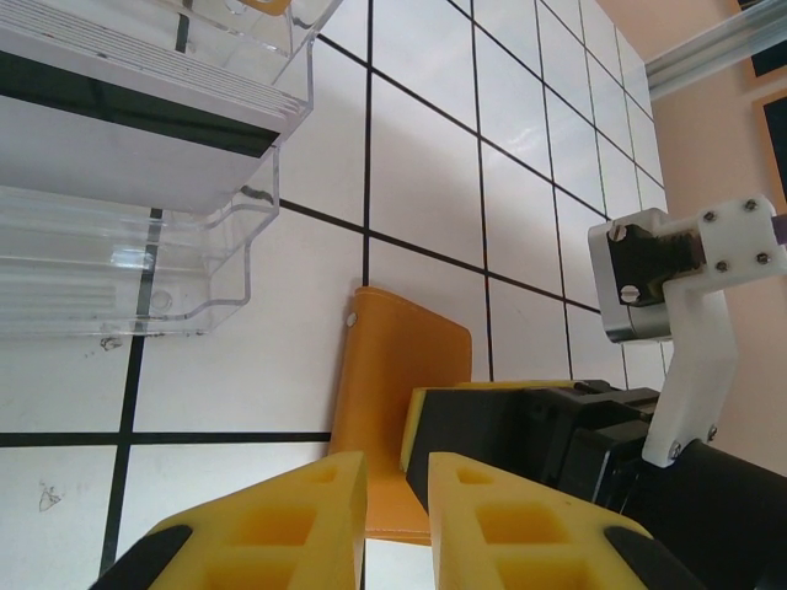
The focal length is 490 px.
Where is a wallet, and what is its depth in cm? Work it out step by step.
Position in the image: (400, 357)
Opposite edges: (382, 540), (414, 302)
Apparent size = √((414 - 382)² + (540 - 302)²) = 240 px
Real size ≈ 10.7 cm
Depth = focal length × real size / apparent size = 490 × 10.7 / 240 = 21.8 cm
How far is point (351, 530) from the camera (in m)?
0.07
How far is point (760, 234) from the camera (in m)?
0.12
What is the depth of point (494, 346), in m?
0.30
